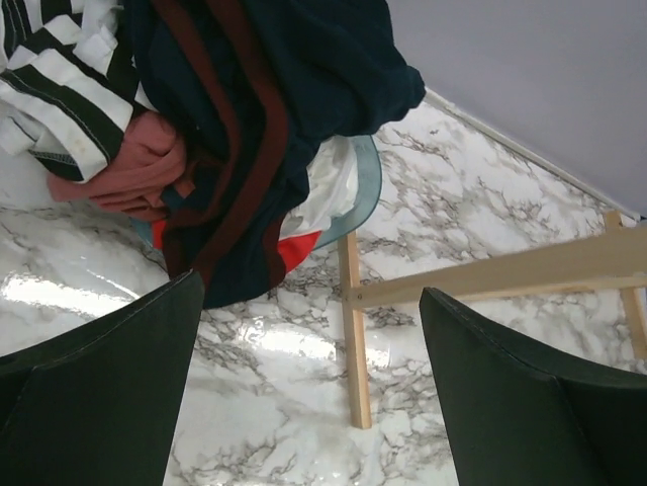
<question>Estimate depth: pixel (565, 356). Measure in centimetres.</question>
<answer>Approximately 8.1 cm.</answer>
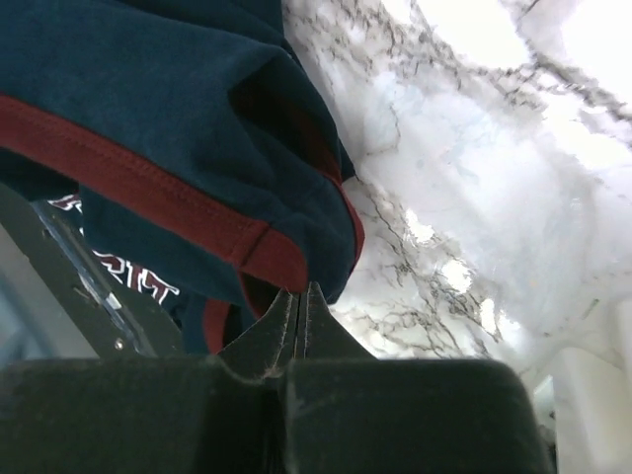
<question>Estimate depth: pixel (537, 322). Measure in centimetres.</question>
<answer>Approximately 20.9 cm.</answer>
